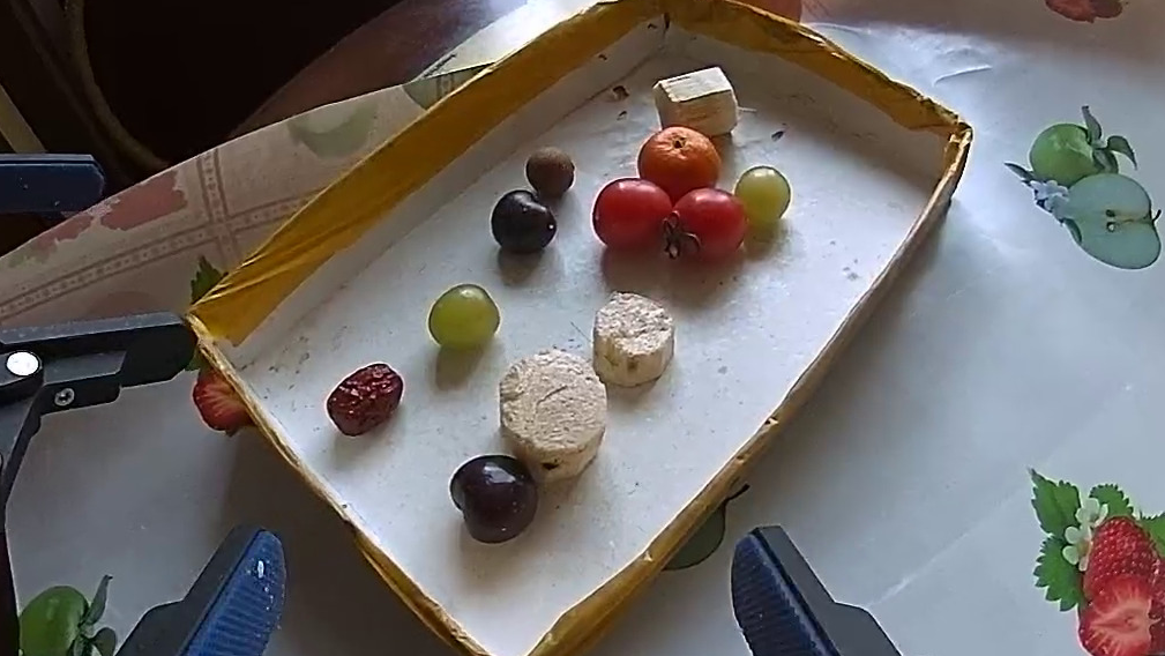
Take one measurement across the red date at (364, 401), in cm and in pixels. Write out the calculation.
Real span: about 3.0 cm
Edge pixels: (333, 422), (401, 377)
Span in the image = sqrt((401 - 333)^2 + (422 - 377)^2) = 82 px
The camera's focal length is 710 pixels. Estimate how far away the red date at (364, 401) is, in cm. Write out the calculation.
Depth = focal length * real span / span in the image = 710 * 3.0 / 82 = 26.0 cm
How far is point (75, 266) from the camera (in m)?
0.279
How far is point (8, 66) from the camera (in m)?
1.088
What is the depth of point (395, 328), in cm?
28.9
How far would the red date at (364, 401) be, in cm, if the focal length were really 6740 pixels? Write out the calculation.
Depth = focal length * real span / span in the image = 6740 * 3.0 / 82 = 246.6 cm
